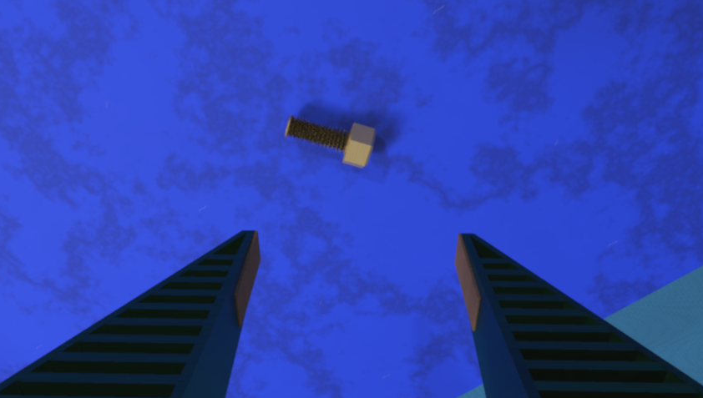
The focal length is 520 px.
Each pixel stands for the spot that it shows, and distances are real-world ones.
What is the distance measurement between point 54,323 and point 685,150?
1.221 feet

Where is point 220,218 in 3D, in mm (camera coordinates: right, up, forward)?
(-72, -11, 288)

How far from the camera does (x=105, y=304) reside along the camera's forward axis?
0.319 meters

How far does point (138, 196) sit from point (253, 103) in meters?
0.086

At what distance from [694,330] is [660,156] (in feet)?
3.945

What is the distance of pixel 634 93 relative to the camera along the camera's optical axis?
0.247m

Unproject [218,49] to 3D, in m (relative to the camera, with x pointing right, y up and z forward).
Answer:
(-0.063, 0.070, 0.246)

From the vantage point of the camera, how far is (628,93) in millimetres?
247

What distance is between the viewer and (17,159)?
276mm

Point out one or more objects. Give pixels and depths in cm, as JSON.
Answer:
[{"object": "bolt", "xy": [349, 141], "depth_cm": 24.9}]

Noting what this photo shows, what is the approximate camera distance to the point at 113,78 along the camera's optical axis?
0.254m

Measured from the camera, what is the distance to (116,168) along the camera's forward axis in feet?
0.906

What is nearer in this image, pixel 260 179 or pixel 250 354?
pixel 260 179

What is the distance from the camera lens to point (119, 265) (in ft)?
1.001

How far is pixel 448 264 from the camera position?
295mm

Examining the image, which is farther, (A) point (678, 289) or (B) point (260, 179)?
(A) point (678, 289)

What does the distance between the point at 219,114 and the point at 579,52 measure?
0.174m

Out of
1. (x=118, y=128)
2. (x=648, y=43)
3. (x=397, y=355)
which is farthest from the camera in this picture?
(x=397, y=355)
